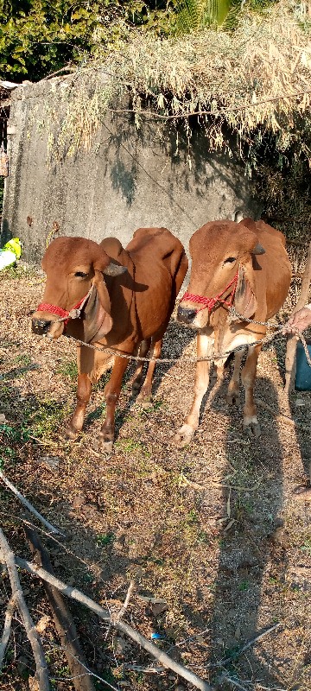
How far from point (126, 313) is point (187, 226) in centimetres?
381

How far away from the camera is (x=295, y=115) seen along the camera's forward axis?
19.1 ft

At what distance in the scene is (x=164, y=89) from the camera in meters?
6.12

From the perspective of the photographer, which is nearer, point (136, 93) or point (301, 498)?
point (301, 498)

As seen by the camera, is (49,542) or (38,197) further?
(38,197)

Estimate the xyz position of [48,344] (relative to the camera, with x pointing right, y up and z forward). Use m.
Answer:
(-1.11, 0.01, 5.98)

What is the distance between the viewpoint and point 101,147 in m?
7.18

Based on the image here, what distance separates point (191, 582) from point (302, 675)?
0.75m

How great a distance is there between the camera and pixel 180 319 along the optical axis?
12.1 ft

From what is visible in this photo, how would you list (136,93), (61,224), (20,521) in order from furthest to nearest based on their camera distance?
1. (61,224)
2. (136,93)
3. (20,521)

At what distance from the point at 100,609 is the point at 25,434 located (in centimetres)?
205

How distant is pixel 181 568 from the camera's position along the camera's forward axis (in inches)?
134

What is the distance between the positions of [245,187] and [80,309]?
4980 mm

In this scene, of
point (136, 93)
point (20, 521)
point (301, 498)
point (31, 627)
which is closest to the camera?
point (31, 627)

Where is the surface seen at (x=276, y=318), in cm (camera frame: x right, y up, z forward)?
(168, 38, 794)

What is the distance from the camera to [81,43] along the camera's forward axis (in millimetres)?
11078

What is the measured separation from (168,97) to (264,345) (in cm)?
310

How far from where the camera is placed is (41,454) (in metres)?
4.15

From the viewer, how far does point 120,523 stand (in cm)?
368

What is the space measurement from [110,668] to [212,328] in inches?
100

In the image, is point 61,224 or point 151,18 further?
point 151,18

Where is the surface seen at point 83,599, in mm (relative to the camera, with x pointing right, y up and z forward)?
(-303, -1065, 2408)

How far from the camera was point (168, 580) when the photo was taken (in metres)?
3.31
